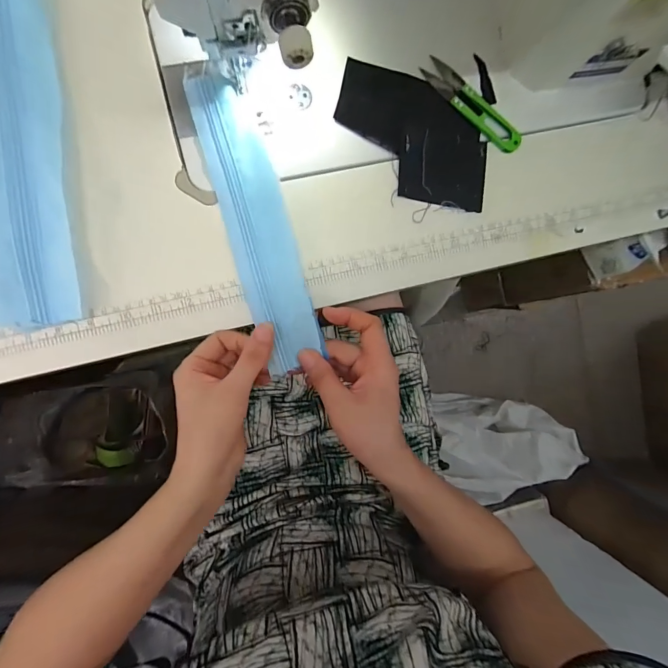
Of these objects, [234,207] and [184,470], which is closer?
[184,470]

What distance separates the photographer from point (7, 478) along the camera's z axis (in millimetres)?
704

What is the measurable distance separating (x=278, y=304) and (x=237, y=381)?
7.9cm

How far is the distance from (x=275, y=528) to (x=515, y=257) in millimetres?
387

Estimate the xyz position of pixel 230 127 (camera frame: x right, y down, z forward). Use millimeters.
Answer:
(-92, -184, 317)

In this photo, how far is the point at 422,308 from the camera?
1.754 feet

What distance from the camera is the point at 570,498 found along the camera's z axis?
97.7cm

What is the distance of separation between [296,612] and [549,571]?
0.980m

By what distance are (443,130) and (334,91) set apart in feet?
0.358

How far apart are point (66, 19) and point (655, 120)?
0.551 m

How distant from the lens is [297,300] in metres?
0.316

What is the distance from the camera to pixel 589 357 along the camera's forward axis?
105.6 cm

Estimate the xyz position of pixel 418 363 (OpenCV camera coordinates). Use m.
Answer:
(0.116, 0.040, 0.487)

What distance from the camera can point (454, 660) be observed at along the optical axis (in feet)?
0.757

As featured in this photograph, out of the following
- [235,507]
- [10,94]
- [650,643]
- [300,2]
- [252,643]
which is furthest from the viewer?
[650,643]

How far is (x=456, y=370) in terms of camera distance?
1.080 m

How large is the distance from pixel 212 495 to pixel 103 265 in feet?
0.706

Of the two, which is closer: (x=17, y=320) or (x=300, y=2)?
(x=300, y=2)

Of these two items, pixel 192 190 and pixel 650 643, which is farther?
pixel 650 643

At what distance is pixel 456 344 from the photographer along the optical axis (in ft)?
3.379

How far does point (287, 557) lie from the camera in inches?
14.49

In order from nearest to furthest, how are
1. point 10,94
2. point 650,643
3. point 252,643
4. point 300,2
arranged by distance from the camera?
point 300,2 < point 252,643 < point 10,94 < point 650,643

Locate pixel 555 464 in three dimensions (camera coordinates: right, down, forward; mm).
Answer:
(546, 323, 878)
